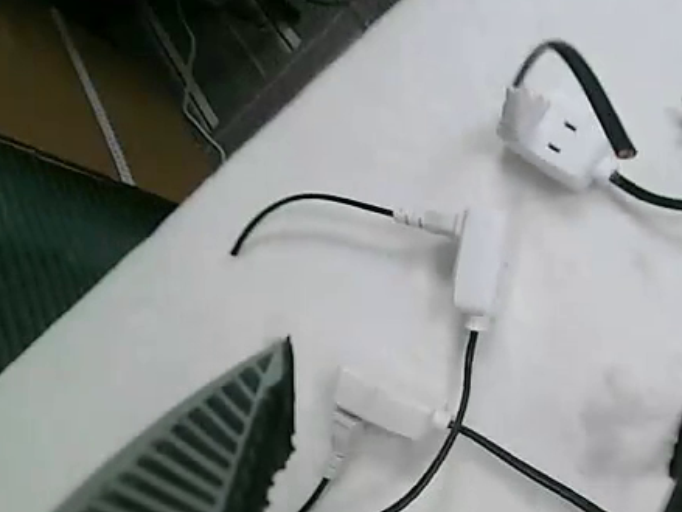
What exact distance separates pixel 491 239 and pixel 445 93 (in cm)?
9.7

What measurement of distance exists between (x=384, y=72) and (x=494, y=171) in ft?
0.30

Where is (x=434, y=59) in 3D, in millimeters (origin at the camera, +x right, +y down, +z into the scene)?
(51, -108, 387)

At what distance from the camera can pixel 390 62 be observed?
39.8 centimetres

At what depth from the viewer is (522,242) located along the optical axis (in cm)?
34.7

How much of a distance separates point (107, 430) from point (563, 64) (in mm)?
338

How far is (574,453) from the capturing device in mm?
321

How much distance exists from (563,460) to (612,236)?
10.4cm

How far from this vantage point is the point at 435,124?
378 millimetres

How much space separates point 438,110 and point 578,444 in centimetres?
18.0

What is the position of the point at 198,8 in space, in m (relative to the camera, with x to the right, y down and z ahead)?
(-0.311, -0.538, 1.509)

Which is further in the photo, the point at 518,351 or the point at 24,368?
the point at 24,368

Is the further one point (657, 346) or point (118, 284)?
point (118, 284)

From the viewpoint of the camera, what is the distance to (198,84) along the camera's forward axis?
1469 mm

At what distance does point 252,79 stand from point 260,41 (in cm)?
8.4

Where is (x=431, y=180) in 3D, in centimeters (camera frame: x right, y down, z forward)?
(4.8, -4.0, 37.3)

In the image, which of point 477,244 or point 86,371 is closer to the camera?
point 477,244

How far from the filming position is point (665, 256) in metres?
0.32

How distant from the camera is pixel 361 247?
38.3 cm

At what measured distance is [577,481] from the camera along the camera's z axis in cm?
31.7

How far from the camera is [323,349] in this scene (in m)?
0.38
